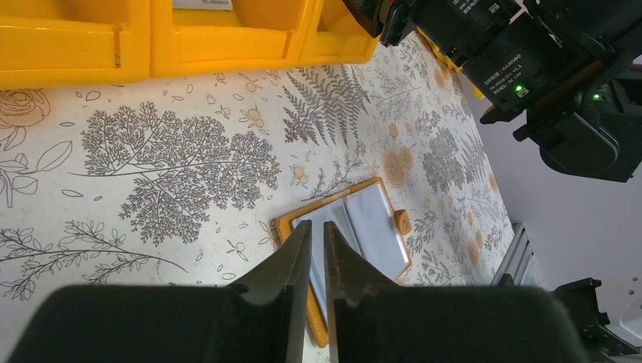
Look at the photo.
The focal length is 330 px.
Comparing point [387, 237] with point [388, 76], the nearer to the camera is point [387, 237].
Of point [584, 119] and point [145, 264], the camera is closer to point [145, 264].
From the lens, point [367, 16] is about 26.6 centimetres away.
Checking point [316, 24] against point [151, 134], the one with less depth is point [151, 134].
